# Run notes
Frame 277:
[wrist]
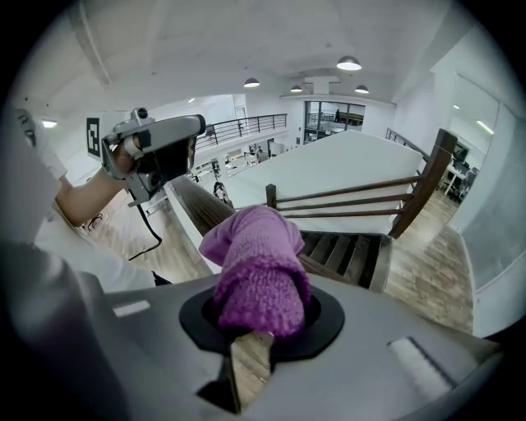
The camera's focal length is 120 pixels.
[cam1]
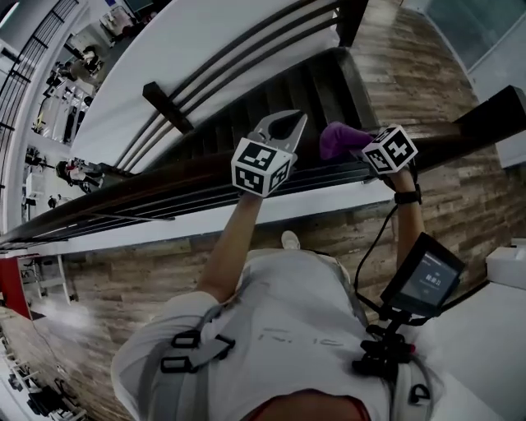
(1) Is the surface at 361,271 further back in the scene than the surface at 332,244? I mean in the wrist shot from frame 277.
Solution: No
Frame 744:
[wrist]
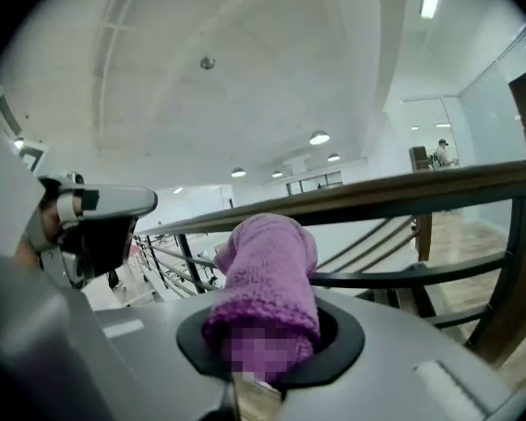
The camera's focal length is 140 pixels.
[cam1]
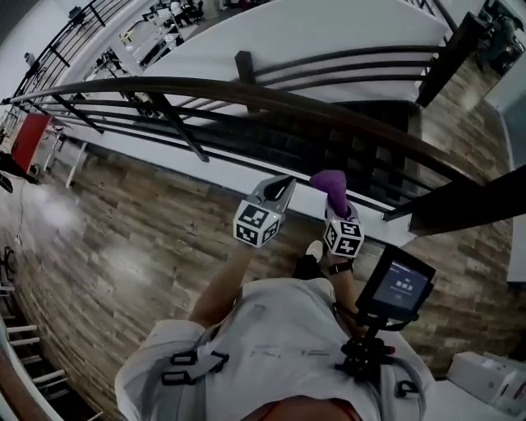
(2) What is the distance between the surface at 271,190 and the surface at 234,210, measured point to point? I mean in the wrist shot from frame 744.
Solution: 854 cm
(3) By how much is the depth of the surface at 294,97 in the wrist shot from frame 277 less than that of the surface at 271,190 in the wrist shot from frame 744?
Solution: 352 cm
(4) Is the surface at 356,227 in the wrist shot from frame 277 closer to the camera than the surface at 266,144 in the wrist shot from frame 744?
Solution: Yes
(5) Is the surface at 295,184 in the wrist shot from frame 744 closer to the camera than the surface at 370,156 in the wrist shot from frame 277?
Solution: No
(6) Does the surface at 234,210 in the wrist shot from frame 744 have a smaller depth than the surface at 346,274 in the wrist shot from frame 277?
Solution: Yes
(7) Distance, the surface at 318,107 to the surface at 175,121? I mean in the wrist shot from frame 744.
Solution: 401 cm
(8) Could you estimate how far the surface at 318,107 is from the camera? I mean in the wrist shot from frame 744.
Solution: 339 cm
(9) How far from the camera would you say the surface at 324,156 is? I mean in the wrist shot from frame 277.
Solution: 136 cm
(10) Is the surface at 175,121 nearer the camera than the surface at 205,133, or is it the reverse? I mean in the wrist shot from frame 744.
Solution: The surface at 175,121
